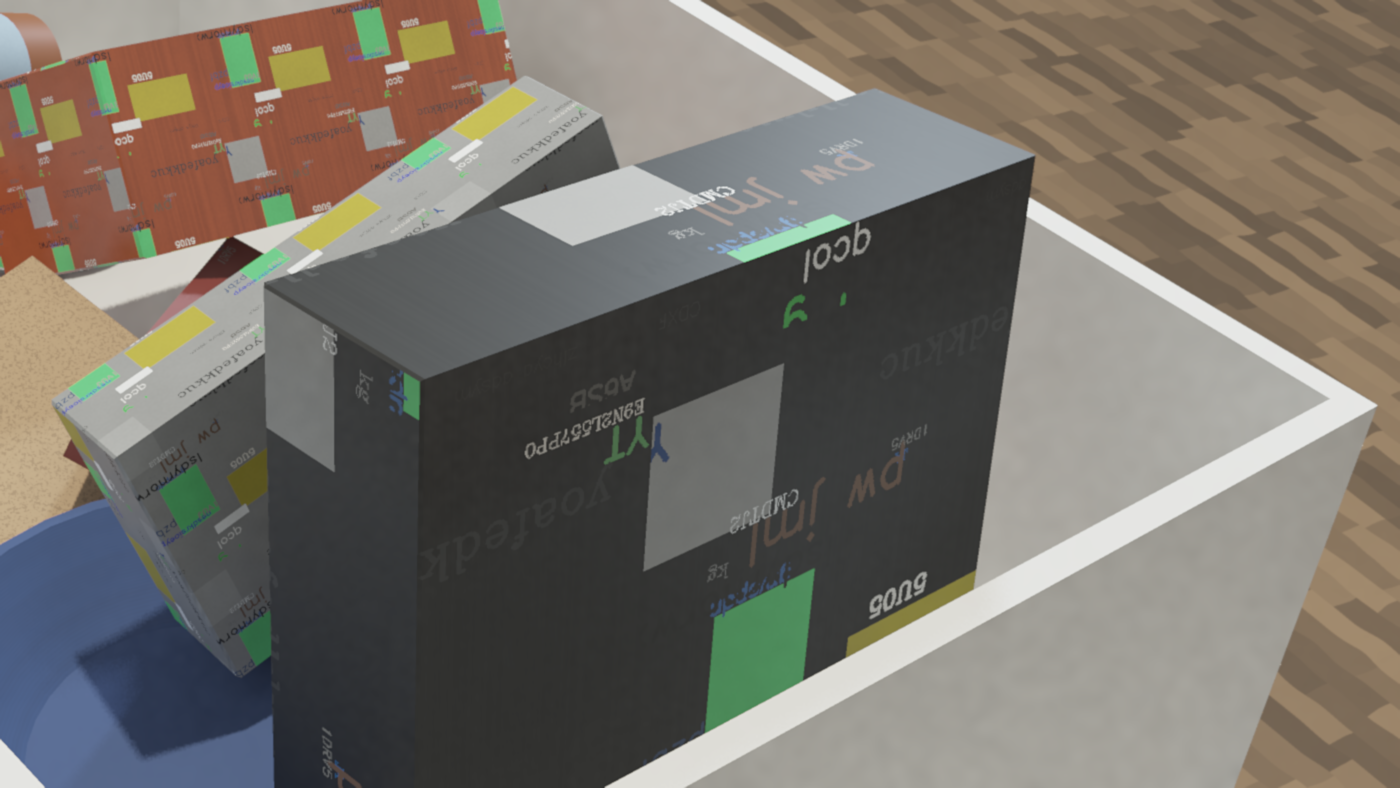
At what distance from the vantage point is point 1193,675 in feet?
2.347

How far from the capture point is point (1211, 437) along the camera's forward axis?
0.744 m

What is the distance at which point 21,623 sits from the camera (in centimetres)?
69.0

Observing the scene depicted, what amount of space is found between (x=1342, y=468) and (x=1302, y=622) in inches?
56.24

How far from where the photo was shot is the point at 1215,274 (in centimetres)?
257.7

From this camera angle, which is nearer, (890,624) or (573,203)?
(573,203)

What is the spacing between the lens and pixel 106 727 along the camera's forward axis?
68.3 centimetres

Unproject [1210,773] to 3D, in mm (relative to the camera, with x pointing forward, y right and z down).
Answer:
(770, 161, 119)

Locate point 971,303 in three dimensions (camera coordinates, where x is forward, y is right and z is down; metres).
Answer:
(0.663, 0.074, -0.025)

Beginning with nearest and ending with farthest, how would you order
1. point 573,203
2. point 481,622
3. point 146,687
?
point 481,622
point 573,203
point 146,687

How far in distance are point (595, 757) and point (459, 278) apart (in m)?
0.134

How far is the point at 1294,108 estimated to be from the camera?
115.99 inches

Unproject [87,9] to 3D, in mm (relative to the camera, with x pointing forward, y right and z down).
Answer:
(1062, -266, -167)

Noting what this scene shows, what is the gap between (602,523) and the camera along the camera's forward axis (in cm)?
58.7

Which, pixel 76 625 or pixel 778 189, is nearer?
pixel 778 189

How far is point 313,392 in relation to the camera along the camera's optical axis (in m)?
0.557

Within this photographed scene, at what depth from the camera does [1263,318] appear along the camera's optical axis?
2515 mm

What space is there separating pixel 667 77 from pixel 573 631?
32.8 cm

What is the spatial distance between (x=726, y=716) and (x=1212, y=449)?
0.187 meters

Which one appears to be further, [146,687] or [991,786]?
[146,687]

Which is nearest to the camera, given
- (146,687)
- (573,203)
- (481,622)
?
(481,622)

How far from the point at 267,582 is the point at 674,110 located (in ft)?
0.917

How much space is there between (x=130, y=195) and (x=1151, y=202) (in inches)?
80.08
